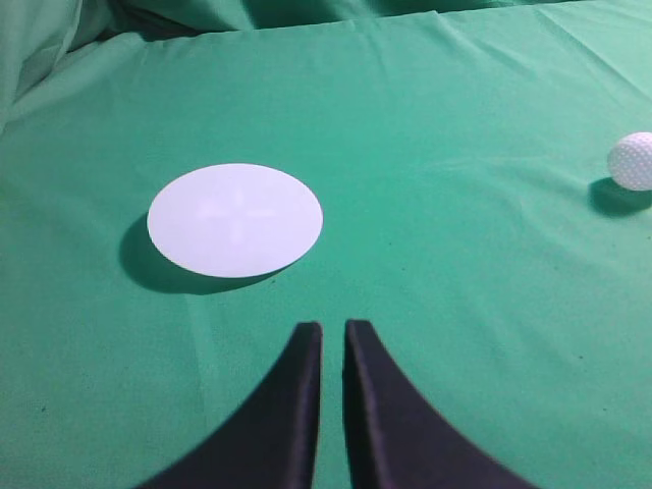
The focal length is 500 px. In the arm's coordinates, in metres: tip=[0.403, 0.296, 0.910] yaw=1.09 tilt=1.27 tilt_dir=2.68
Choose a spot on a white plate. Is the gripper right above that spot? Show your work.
White plate: at (234, 220)
Going straight down, the gripper lands: below the picture
Error right in the picture ≈ -0.073 m
Error up in the picture ≈ 0.200 m
Picture right, in the arm's axes = (cos(yaw), sin(yaw)) = (cos(1.09), sin(1.09)) = (0.462, 0.887)
Picture up, in the arm's axes = (-sin(yaw), cos(yaw)) = (-0.887, 0.462)
Move = error right × picture right + error up × picture up = -0.073 × (0.462, 0.887) + 0.200 × (-0.887, 0.462) = (-0.211, 0.028) m
Goal = tip + move = (0.403, 0.296) + (-0.211, 0.028) = (0.192, 0.324) m
Length of the move = √((-0.211)² + 0.028²) = 0.213 m
Lined up (within 0.02 m)? 0.213 ≥ 0.02, so no
